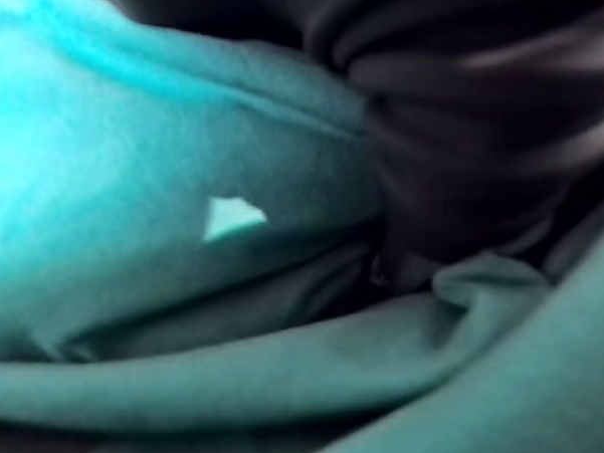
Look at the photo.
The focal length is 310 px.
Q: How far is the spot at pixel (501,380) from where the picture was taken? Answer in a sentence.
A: The depth is 6.5 centimeters.
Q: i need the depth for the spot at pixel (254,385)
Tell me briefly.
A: Depth: 7.9 centimeters.
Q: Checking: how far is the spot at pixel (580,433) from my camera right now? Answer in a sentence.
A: I'd say 5.8 centimeters.
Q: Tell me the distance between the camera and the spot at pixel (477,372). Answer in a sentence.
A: That's 6.9 centimeters.
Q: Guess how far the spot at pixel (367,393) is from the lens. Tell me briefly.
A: 7.5 centimeters, roughly.
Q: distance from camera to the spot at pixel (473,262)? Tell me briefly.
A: 7.7 centimeters.
